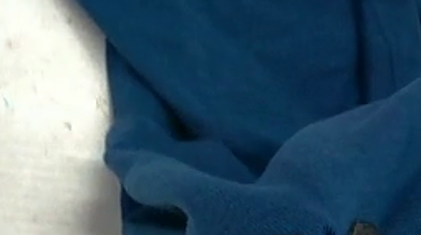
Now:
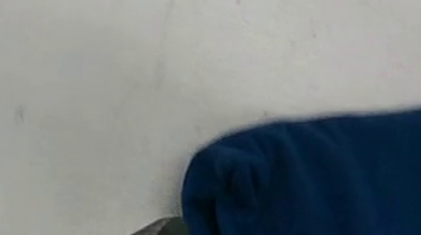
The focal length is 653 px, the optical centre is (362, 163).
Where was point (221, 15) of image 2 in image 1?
out of view
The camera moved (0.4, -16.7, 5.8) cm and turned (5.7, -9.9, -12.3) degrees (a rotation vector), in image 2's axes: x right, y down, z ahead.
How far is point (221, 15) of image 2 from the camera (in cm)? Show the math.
In image 1: out of view, so can't triangulate
Depth ≈ 33.6 cm
